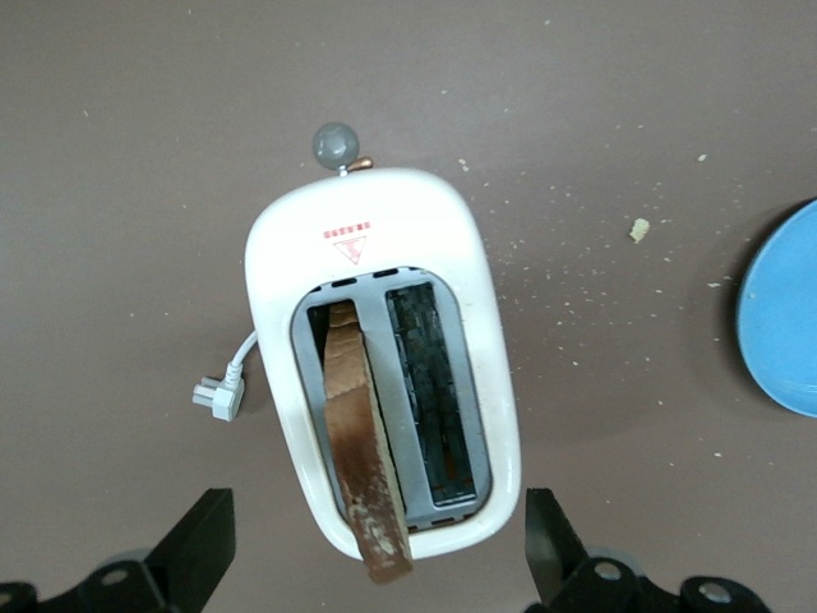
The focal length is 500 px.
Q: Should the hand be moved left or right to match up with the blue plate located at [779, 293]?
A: right
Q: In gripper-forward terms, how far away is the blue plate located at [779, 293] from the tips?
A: about 261 mm
